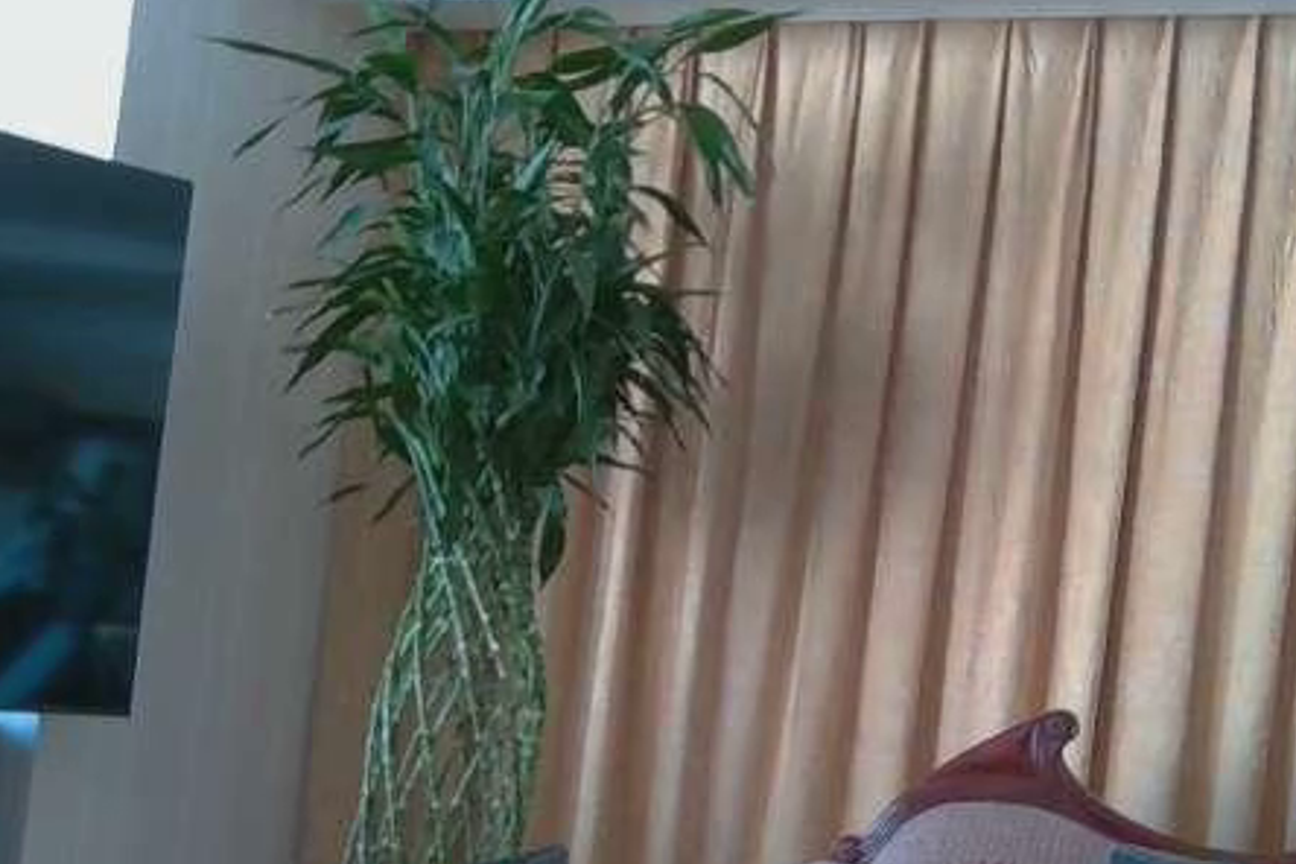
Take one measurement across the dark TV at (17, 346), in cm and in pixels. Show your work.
Real size ≈ 92.7 cm
Edge pixels: (17, 138), (17, 707)
Size in pixels = 707 − 138 = 569 px
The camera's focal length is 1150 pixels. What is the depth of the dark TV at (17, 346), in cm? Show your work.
Distance from the camera = focal length × real size / size in pixels = 1150 × 92.7 / 569 = 187.4 cm
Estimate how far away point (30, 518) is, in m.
1.876
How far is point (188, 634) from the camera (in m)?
2.419
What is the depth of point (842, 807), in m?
2.540
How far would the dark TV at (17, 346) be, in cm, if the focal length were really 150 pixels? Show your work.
Distance from the camera = focal length × real size / size in pixels = 150 × 92.7 / 569 = 24.4 cm
